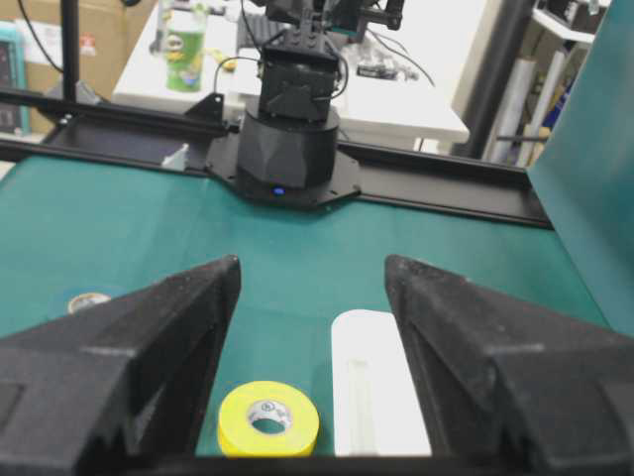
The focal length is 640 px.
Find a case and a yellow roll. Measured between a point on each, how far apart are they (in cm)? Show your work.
Case: at (370, 397), depth ≈ 53.2 cm
Yellow roll: at (238, 421), depth ≈ 46.4 cm
Offset across the image ≈ 10.2 cm
Depth offset = 53.2 − 46.4 = 6.8 cm
Distance = √(offset across the image² + depth offset²) = √(10.2² + 6.8²) = 12.3 cm
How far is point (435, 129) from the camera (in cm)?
123.4
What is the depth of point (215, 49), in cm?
133.1
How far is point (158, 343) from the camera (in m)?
0.099
